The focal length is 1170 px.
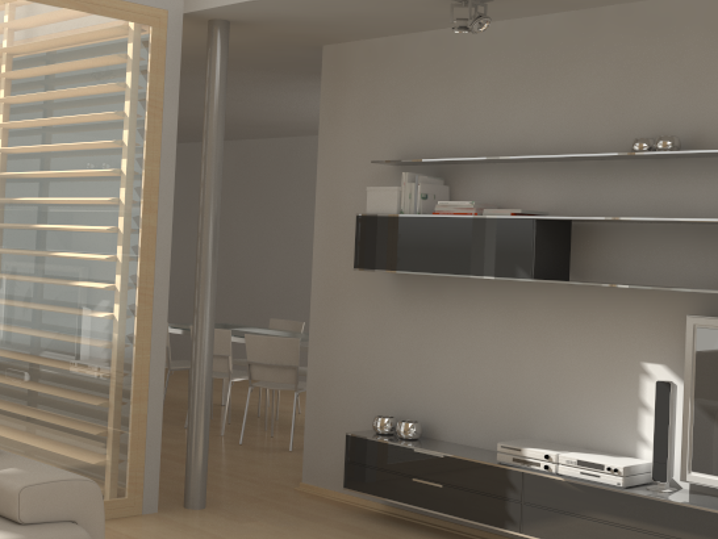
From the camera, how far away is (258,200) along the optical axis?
1329 centimetres

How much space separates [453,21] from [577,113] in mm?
787

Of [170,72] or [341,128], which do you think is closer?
[170,72]

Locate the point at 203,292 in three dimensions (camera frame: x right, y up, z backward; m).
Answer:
(-0.86, -0.13, -6.39)

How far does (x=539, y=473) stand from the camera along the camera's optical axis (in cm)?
553

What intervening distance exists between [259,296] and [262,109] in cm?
326

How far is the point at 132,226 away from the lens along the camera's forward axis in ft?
19.9

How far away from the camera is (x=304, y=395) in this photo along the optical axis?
11717 millimetres

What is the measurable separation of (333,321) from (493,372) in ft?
3.99

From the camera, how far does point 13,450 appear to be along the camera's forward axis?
5.65 meters

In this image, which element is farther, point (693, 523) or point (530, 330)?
point (530, 330)

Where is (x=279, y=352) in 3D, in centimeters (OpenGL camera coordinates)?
(-58, -60, -847)

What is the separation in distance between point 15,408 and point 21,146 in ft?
4.19

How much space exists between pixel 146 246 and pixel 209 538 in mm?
1542

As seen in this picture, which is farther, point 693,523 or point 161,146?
point 161,146

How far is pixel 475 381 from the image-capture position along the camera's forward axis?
619 cm

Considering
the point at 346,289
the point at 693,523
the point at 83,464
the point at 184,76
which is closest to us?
the point at 693,523

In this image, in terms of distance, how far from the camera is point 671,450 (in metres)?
5.27

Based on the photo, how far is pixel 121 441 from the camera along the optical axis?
6.10m

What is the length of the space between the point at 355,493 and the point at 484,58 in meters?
2.58

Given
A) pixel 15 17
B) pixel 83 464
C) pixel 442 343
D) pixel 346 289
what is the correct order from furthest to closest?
1. pixel 346 289
2. pixel 442 343
3. pixel 83 464
4. pixel 15 17

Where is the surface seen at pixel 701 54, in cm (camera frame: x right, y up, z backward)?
(155, 97, -532)

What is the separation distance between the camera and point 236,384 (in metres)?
12.3
